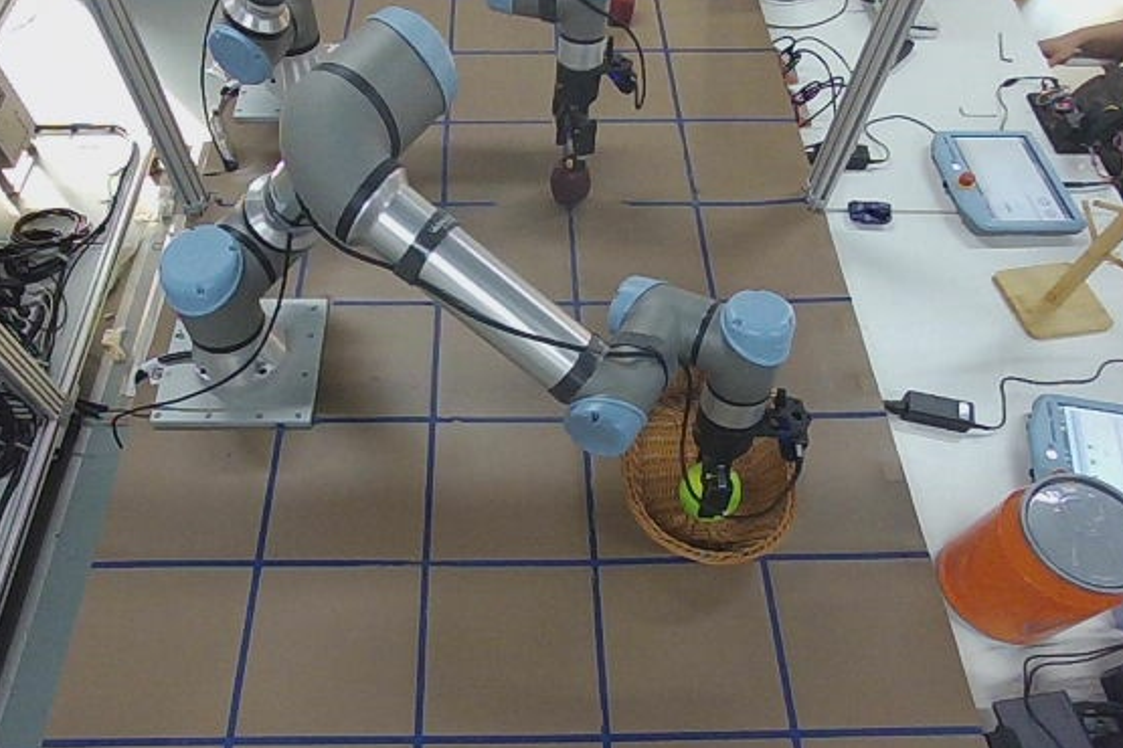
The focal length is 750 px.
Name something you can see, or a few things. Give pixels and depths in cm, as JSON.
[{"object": "blue teach pendant tablet", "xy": [1000, 184], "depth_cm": 152.0}, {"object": "black power adapter", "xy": [923, 409], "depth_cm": 125.4}, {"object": "aluminium frame post", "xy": [897, 25], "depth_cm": 109.8}, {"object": "orange plastic bucket", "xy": [1047, 556], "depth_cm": 92.0}, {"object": "wooden stand", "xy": [1051, 302], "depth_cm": 137.1}]
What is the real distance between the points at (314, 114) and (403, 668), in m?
0.670
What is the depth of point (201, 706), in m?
0.968
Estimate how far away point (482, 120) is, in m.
1.556
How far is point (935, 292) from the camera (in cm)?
140.4
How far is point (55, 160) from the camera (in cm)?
245.8
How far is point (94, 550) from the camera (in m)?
1.073
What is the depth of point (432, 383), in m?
1.220
